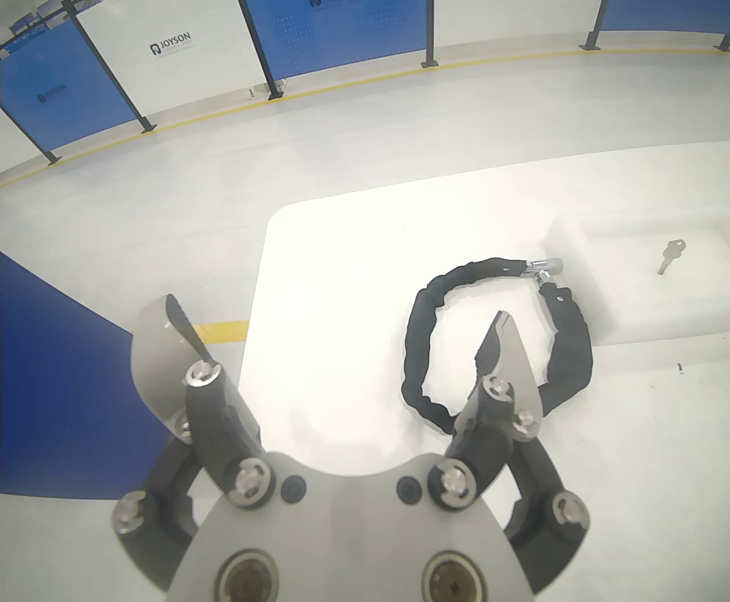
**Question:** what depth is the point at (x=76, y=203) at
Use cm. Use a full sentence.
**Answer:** The z-distance from the camera to the point at (x=76, y=203) is 209.1 centimetres.

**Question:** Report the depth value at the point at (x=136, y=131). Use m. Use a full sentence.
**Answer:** From the lens, the point at (x=136, y=131) is about 2.618 metres away.

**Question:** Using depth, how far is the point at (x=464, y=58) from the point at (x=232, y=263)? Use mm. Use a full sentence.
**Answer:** As the crow flies, the point at (x=464, y=58) to the point at (x=232, y=263) is 2748 millimetres.

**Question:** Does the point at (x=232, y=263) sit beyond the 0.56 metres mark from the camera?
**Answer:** yes

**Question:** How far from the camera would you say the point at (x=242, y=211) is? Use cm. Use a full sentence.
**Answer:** The point at (x=242, y=211) appears at a camera distance of 161.4 centimetres.

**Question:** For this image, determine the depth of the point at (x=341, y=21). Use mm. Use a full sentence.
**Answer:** The range from the camera to the point at (x=341, y=21) is 2107 millimetres.

